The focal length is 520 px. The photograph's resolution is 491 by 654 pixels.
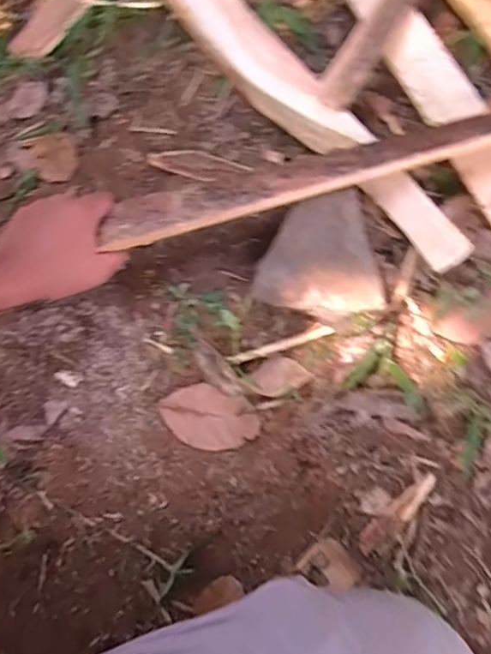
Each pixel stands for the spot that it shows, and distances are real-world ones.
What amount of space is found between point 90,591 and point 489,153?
2.001ft

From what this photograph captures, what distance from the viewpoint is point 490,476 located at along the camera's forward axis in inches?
23.11

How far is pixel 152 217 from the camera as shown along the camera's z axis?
19.74 inches

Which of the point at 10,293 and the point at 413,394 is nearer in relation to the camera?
the point at 10,293

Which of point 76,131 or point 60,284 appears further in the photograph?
point 76,131

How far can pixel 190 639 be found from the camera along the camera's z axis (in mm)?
486

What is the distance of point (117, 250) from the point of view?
506mm

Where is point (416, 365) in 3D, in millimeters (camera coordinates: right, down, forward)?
(183, 38, 570)

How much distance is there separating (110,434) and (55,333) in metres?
0.122

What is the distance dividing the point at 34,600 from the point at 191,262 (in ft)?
1.229

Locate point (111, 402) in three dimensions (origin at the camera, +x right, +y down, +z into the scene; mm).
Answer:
(-140, 76, 552)

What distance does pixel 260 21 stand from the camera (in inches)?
23.58

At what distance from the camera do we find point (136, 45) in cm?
67.8

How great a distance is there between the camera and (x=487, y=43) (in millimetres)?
554

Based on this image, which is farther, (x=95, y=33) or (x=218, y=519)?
(x=95, y=33)

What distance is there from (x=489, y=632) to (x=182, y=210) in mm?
553

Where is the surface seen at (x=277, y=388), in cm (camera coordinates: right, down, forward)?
(3.2, 6.1, 54.8)

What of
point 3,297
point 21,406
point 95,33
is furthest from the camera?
point 95,33

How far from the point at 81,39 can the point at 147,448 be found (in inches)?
23.17

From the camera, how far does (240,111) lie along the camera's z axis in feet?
1.969

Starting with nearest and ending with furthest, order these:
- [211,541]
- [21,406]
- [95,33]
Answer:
[21,406], [211,541], [95,33]

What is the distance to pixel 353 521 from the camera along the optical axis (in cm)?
60.6

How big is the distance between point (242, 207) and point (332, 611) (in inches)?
14.33
